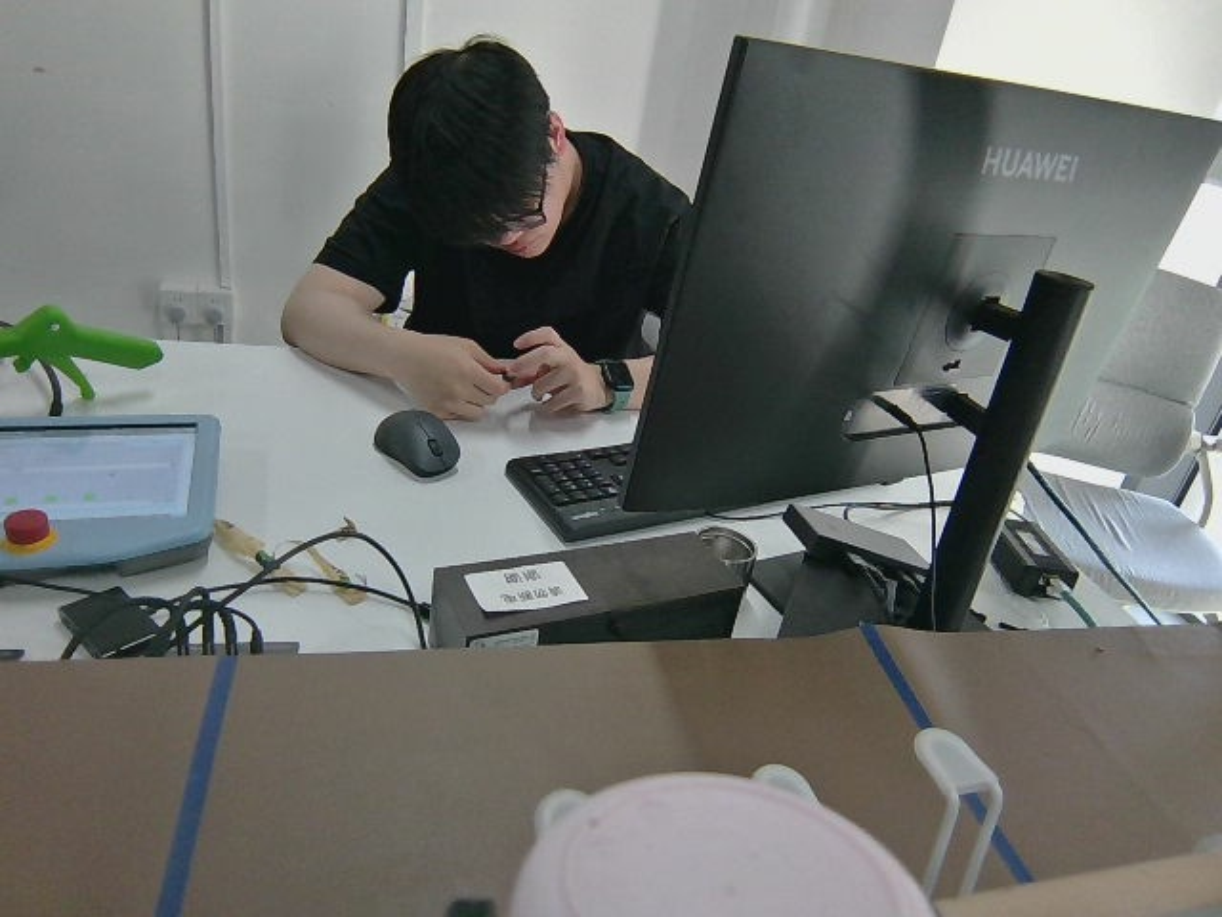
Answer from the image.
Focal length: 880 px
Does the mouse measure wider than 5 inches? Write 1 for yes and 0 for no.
0
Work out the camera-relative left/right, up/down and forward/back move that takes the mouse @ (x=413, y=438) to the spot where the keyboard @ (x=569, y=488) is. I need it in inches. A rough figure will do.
Right 6 inches, then down 2 inches, then back 1 inch.
